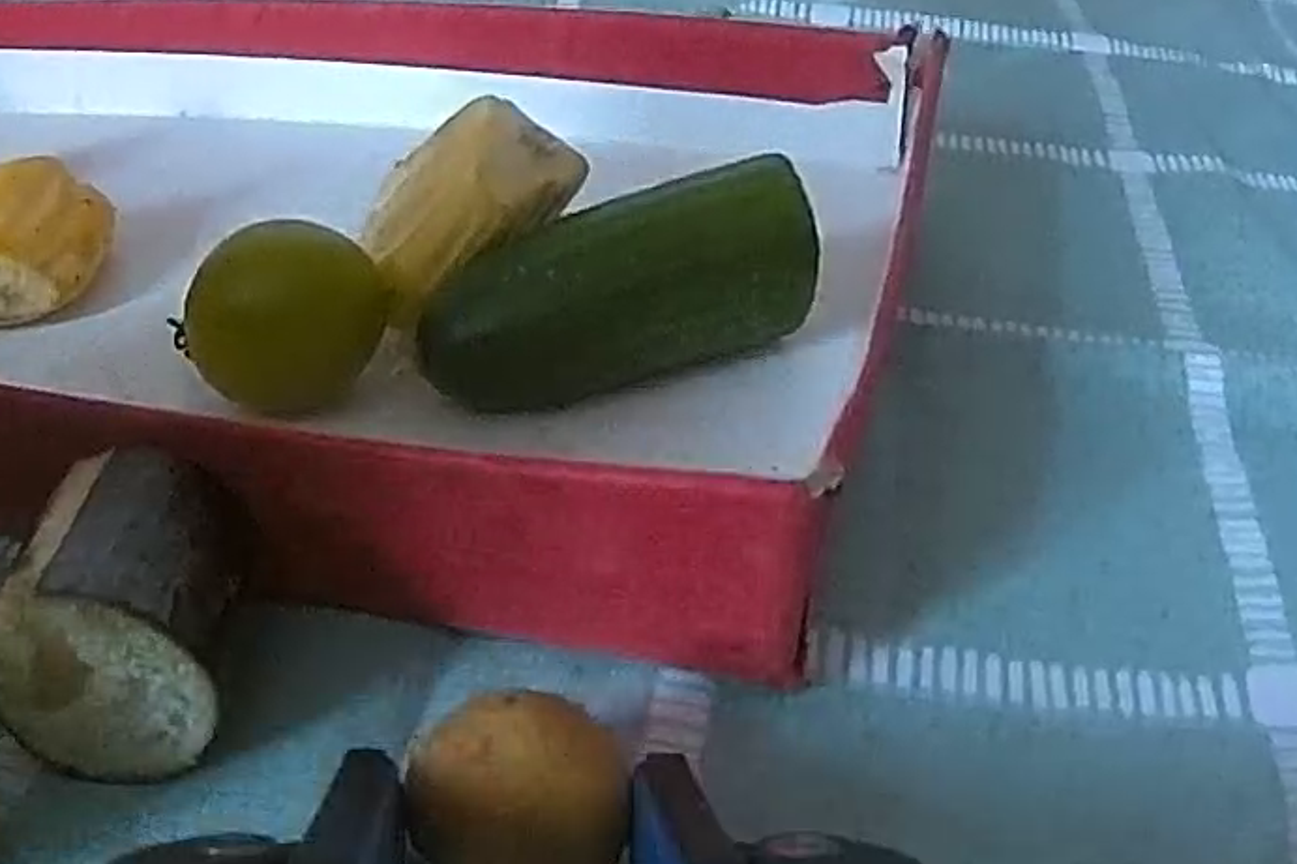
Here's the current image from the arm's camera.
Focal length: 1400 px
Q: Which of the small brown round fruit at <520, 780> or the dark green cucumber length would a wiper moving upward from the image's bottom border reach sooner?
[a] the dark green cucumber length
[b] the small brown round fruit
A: [b]
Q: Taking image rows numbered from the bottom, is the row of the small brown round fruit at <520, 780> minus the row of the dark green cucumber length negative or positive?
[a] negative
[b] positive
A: [a]
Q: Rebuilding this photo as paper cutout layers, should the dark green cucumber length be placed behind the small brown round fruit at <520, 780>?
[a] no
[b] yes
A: [b]
